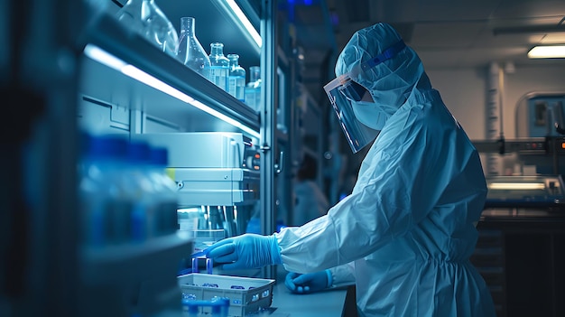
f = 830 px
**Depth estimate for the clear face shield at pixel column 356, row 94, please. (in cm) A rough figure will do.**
238

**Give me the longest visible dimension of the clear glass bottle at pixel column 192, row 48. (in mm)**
165

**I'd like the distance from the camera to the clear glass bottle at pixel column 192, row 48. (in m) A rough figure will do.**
2.14

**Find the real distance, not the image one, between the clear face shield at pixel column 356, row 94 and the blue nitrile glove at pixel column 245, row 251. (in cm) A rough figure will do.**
60

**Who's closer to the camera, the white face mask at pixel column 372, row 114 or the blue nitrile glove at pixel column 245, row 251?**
blue nitrile glove

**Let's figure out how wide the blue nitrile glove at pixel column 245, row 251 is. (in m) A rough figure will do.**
0.08

